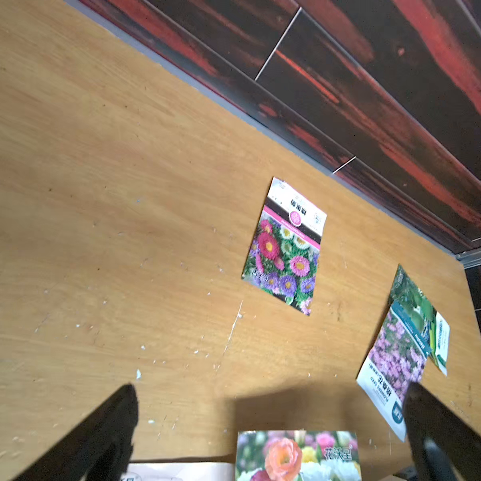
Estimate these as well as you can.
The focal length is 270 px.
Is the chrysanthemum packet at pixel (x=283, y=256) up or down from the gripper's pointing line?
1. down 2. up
1
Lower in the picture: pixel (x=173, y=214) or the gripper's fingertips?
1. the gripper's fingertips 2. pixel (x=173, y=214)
1
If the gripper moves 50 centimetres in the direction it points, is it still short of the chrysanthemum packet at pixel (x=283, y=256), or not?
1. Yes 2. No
2
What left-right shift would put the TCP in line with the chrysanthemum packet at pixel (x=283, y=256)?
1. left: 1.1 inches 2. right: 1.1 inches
2
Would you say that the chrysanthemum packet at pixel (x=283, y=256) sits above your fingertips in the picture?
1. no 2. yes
2
